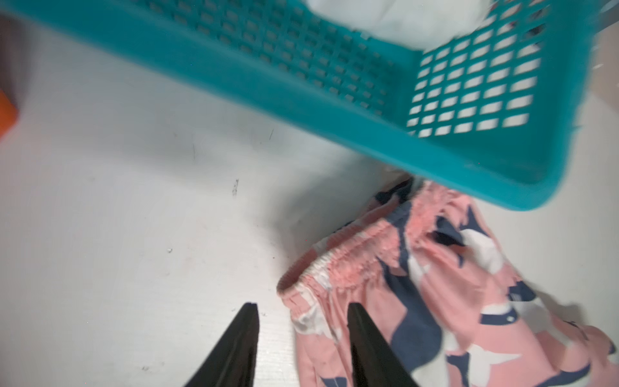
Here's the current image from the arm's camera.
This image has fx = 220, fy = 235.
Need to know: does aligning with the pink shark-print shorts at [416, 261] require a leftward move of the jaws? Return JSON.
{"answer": false}
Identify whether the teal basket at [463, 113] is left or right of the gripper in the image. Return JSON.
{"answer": "right"}
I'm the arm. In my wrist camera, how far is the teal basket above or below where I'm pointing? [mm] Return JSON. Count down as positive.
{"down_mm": -64}
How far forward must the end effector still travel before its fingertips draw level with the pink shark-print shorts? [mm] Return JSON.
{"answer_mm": 52}
